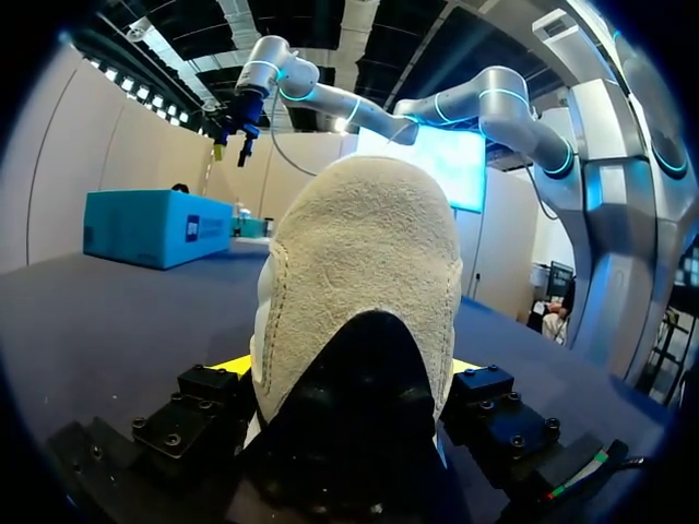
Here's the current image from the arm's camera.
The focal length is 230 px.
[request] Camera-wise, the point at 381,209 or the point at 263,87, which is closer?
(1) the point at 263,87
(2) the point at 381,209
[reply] 2
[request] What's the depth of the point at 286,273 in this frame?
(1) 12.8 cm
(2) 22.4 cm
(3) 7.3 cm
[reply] 3
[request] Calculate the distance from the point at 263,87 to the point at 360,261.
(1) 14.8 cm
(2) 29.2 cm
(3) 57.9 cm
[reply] 3
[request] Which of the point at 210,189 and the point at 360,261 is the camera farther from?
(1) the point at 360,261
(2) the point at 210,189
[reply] 2
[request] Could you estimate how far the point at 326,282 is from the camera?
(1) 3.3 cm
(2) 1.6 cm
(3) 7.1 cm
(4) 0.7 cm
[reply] 3
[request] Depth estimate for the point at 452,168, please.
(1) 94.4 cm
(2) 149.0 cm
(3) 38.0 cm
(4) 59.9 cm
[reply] 2
